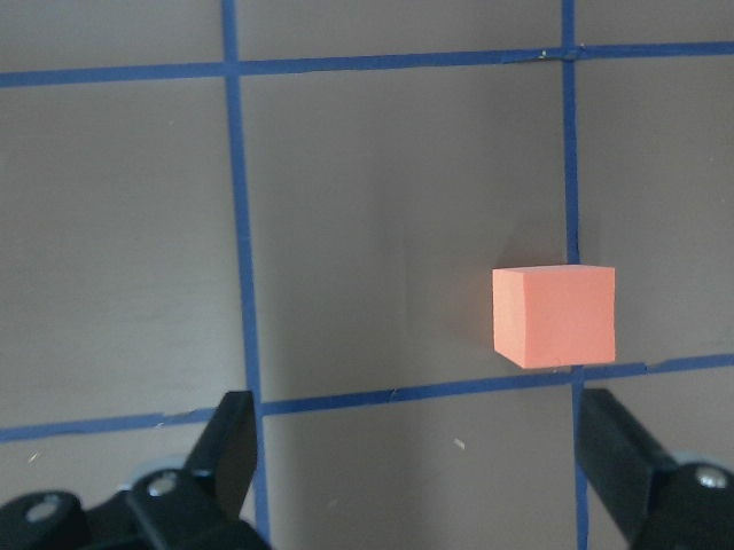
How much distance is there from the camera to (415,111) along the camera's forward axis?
38.1 centimetres

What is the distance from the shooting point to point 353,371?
389 millimetres

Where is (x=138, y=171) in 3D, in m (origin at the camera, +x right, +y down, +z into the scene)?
(-0.163, -0.070, 0.367)

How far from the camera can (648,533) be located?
0.259 feet

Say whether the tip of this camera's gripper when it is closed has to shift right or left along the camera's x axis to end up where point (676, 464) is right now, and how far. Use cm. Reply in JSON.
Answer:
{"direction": "right", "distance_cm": 5.0}

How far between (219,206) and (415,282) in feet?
0.49

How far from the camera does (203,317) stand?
0.38 m

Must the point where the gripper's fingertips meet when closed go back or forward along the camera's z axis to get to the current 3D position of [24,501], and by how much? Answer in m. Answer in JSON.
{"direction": "back", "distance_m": 0.066}

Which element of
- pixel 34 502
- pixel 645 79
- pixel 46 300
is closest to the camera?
pixel 34 502

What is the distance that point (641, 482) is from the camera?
0.11m

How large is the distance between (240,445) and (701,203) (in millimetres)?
403

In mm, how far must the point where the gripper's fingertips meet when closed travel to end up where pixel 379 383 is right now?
236

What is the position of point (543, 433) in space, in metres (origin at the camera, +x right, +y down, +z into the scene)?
(0.126, 0.121, 0.405)

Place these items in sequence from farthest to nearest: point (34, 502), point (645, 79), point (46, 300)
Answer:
point (645, 79), point (46, 300), point (34, 502)

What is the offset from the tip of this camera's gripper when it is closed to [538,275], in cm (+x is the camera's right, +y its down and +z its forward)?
(9.0, -3.7, 17.6)

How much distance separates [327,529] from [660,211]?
0.34 m

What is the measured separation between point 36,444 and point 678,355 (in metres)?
0.47

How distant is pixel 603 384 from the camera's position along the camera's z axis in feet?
1.34

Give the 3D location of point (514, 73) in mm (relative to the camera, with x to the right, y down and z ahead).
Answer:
(99, -143, 385)

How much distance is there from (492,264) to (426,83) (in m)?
0.14

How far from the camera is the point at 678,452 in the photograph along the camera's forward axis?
416 mm

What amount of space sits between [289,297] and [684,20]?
13.93 inches

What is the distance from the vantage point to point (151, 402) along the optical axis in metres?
0.38

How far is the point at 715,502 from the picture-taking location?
0.09m

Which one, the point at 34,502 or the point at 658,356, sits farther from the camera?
the point at 658,356

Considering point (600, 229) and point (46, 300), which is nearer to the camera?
point (46, 300)

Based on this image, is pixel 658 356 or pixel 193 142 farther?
pixel 658 356
